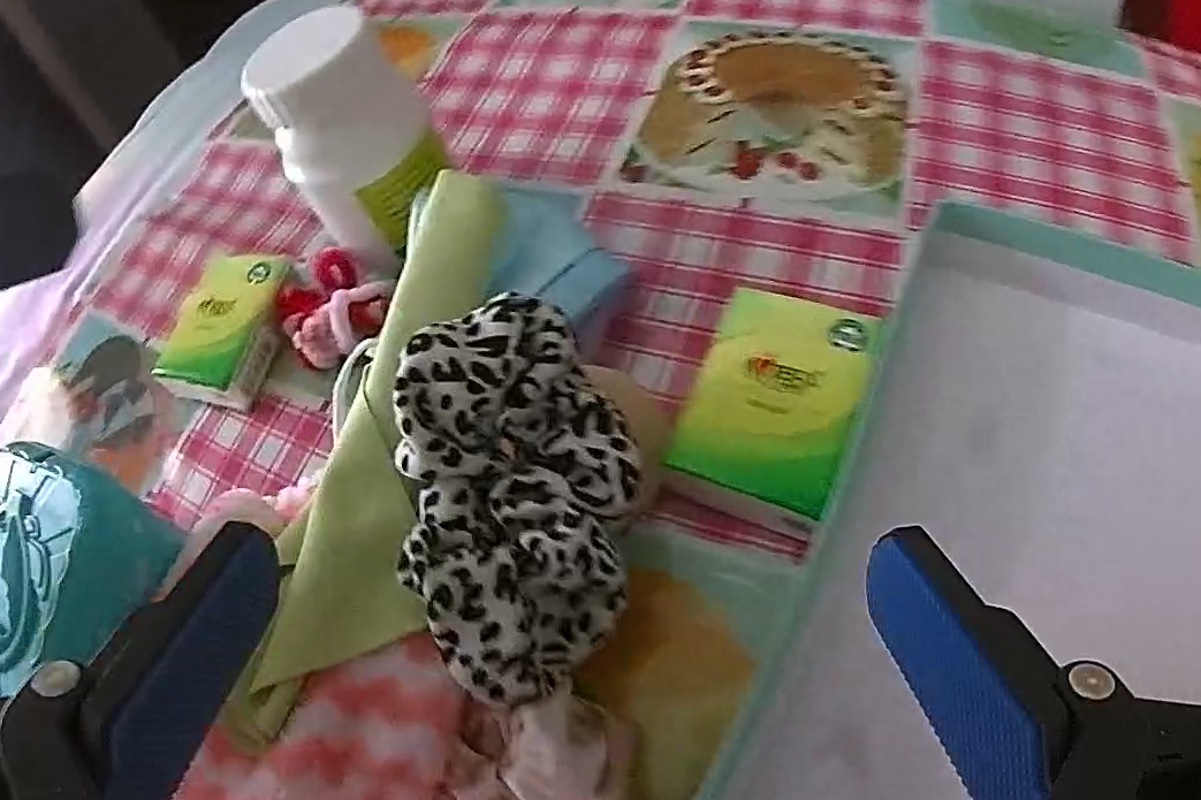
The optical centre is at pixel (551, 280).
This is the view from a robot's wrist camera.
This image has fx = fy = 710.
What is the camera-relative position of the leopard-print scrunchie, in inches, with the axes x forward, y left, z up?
(6.5, 0.4, -1.3)
